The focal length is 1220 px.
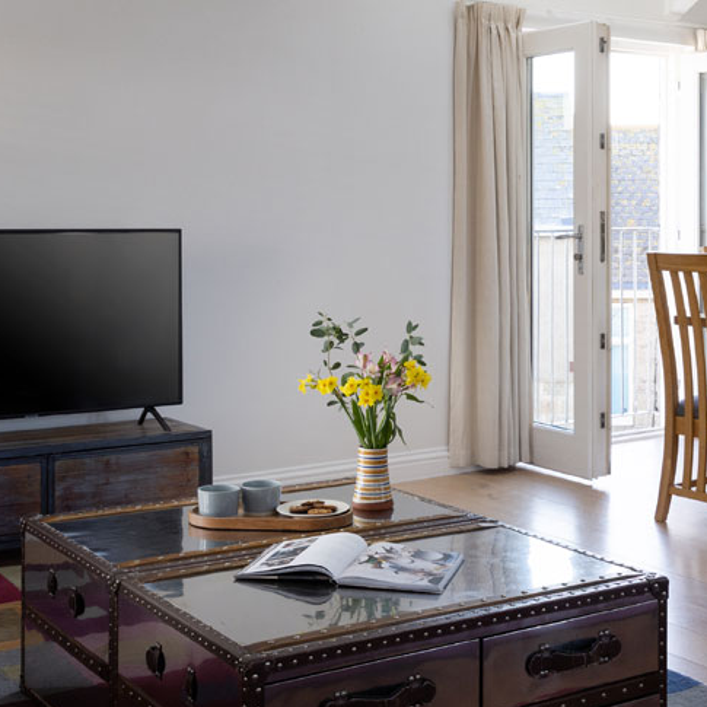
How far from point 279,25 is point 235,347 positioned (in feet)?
4.53

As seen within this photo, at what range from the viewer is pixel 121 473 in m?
4.43

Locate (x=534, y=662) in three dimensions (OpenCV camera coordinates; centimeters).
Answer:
(34, 57, 229)

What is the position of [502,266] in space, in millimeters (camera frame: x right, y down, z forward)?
(703, -413, 5734)

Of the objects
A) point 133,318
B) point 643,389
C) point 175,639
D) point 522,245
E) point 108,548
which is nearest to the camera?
point 175,639

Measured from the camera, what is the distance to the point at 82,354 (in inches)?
179

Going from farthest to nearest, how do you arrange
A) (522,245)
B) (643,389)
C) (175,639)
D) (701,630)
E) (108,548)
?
(643,389)
(522,245)
(701,630)
(108,548)
(175,639)

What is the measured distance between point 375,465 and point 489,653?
88cm

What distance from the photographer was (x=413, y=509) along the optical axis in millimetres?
3097

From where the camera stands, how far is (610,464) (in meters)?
5.65

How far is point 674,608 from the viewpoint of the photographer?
3709 mm

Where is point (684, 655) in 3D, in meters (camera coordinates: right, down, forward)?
(0.89, 0.81, 3.30)

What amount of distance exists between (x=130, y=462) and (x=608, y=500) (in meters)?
2.07

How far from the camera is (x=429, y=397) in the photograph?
18.9ft

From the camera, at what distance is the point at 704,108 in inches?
262

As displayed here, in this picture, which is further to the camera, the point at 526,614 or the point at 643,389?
the point at 643,389

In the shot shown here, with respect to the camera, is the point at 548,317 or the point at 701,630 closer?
the point at 701,630

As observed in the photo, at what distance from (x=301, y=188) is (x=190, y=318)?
2.49 ft

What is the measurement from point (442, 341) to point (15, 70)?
2.29m

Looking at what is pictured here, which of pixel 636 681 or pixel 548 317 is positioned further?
pixel 548 317

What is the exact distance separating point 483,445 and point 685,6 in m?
2.64

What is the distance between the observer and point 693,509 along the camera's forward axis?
5074 millimetres

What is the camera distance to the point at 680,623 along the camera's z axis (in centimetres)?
357
